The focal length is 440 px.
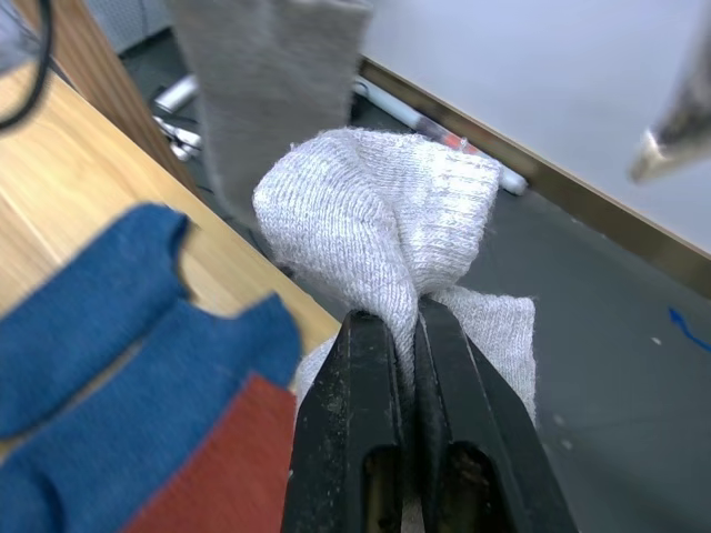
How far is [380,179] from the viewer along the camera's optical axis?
10.5cm

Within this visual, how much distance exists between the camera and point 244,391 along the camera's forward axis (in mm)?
248

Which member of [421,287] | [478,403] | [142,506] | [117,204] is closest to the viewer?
[478,403]

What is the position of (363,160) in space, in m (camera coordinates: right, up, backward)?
(0.002, 0.025, -0.104)

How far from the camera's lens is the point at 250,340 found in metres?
0.262

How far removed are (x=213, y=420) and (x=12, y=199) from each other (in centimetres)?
25.4

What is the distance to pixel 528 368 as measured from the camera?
107mm

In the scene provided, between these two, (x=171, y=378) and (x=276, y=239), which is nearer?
(x=276, y=239)

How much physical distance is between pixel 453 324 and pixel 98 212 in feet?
1.083

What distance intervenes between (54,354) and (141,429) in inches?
3.03

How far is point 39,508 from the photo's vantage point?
214 mm

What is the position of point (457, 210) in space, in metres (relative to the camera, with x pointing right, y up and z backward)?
(0.024, 0.013, -0.103)

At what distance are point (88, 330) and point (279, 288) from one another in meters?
0.122

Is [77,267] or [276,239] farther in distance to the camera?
[77,267]

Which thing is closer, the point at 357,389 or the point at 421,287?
the point at 357,389

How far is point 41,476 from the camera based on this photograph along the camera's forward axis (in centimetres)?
22.4

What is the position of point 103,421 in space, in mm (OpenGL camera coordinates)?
(-141, -89, -240)

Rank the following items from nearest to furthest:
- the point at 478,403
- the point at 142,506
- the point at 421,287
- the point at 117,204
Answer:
the point at 478,403, the point at 421,287, the point at 142,506, the point at 117,204

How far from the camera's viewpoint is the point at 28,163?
35.5 centimetres

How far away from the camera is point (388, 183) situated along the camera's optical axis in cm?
10.5

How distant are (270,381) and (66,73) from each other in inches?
13.95

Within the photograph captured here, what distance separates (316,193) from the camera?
0.094 metres

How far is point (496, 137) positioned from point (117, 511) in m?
1.209
